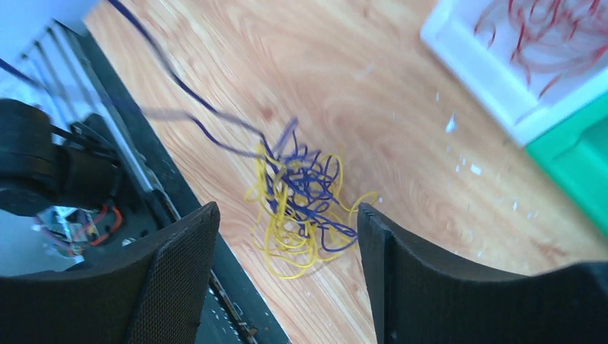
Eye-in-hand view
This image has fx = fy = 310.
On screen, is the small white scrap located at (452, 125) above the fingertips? Yes.
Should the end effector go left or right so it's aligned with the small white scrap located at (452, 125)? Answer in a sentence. Relative to the end effector, the small white scrap located at (452, 125) falls on the right.
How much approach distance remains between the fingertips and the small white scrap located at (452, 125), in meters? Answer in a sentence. In the gripper's forward direction, the gap from the tips to the small white scrap located at (452, 125) measures 0.116 m.
